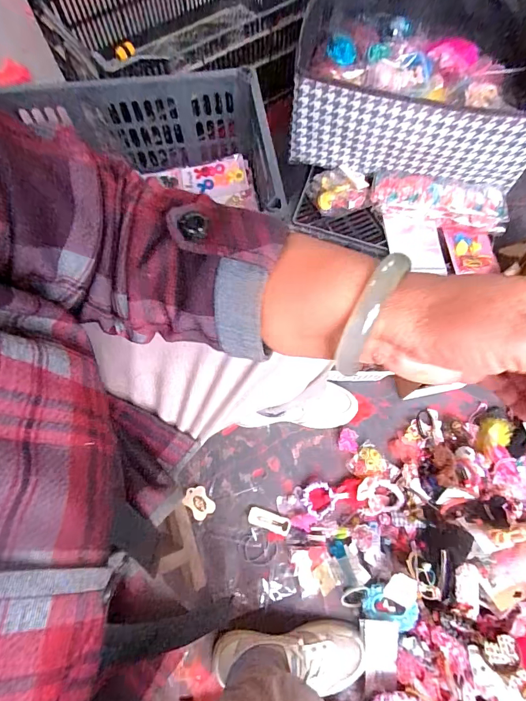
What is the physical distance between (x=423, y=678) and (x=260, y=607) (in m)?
0.278

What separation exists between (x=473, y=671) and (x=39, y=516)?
69.0cm

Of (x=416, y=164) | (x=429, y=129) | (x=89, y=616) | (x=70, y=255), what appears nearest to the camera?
(x=89, y=616)

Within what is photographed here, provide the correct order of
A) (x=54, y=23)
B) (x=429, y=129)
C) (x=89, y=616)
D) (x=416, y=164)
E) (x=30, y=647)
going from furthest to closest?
(x=54, y=23) > (x=416, y=164) > (x=429, y=129) > (x=89, y=616) > (x=30, y=647)

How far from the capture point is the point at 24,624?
0.546 feet

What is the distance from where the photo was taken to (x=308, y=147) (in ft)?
2.352

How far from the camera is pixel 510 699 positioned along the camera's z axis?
546 mm

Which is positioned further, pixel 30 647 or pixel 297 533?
pixel 297 533

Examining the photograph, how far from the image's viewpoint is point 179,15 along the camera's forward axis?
130.2 cm

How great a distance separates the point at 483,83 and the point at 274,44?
586 mm

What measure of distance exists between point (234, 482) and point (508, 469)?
0.497 m

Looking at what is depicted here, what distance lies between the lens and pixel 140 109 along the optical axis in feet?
2.626

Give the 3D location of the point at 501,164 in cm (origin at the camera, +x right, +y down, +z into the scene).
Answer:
(39.9, -30.9, 63.4)

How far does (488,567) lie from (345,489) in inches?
10.00

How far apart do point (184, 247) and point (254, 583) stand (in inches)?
24.64

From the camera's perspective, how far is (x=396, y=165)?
685 millimetres

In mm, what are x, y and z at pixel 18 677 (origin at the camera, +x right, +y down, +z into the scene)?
(-96, 130, 158)

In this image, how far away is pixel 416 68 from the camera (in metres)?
0.658

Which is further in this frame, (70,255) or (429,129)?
(429,129)

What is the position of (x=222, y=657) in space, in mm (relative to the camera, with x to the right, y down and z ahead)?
(-60, 471, 585)

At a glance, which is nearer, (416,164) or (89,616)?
(89,616)

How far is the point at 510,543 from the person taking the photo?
1.903ft

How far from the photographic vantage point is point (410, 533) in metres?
0.661
